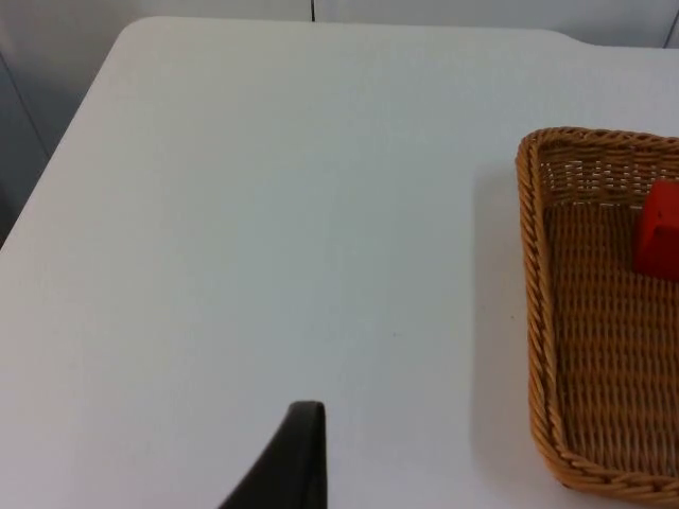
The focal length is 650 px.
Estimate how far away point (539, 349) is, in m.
0.387
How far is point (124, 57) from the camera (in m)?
0.702
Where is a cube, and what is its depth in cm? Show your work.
Pixel: (660, 231)
Opposite edges: (656, 181), (656, 277)
Span in the image = 277 - 181 = 96 px
Actual span: about 6.9 cm
Distance = focal length * actual span / span in the image = 650 * 6.9 / 96 = 46.7 cm
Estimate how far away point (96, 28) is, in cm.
77.8
